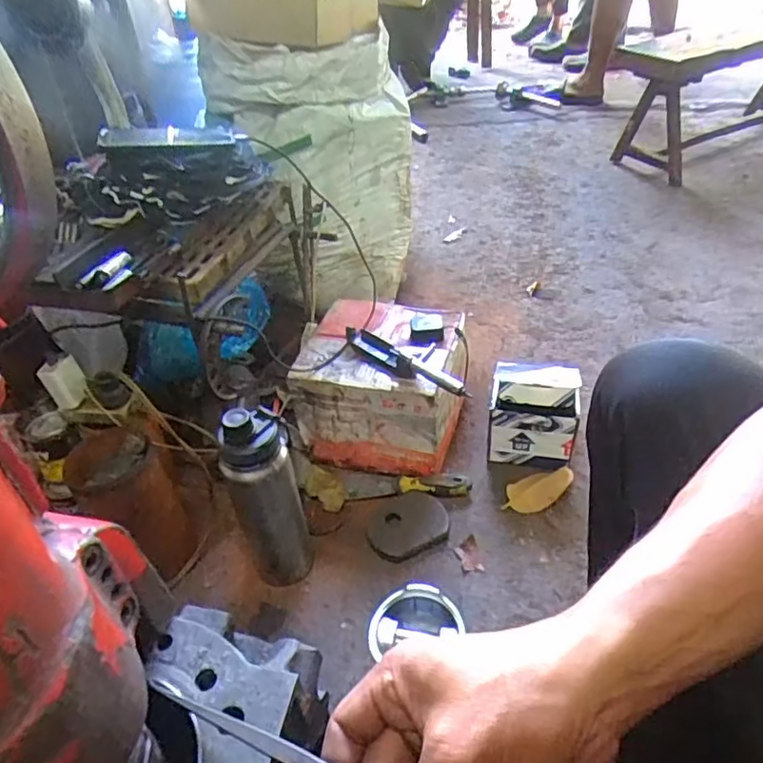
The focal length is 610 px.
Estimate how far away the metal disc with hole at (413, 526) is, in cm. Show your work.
Edges: (369, 544), (444, 507)
Actual size ≈ 11.7 cm
Size in the image = sqrt((444 - 369)^2 + (544 - 507)^2) = 84 px
Distance = focal length * actual size / size in the image = 610 * 11.7 / 84 = 85.0 cm
